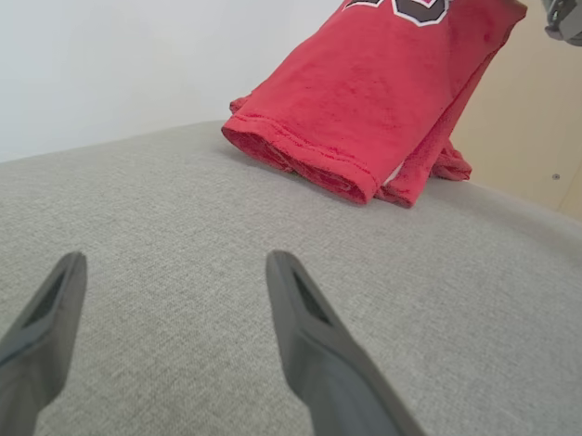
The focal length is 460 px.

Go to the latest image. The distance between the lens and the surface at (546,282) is 29 cm.
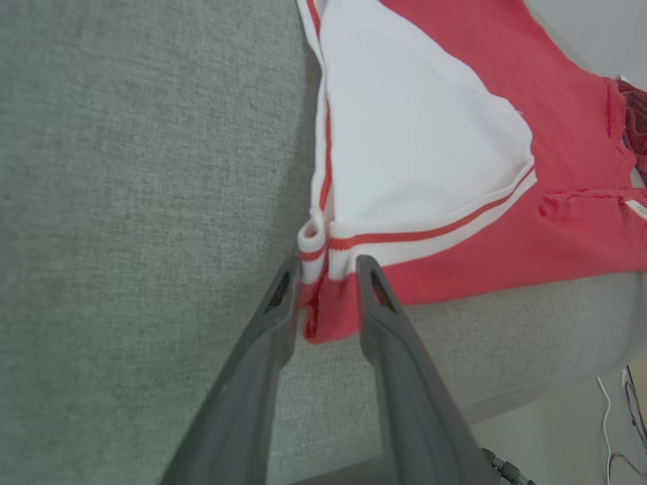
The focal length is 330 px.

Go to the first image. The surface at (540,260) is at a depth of 33 cm.
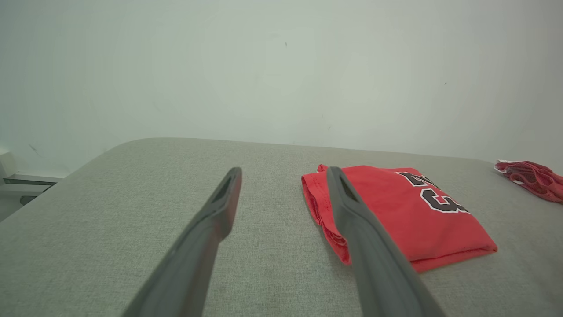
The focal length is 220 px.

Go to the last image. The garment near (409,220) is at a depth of 24 cm.
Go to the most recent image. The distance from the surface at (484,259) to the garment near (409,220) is 10 cm.
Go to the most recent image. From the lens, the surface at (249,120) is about 70 cm away.
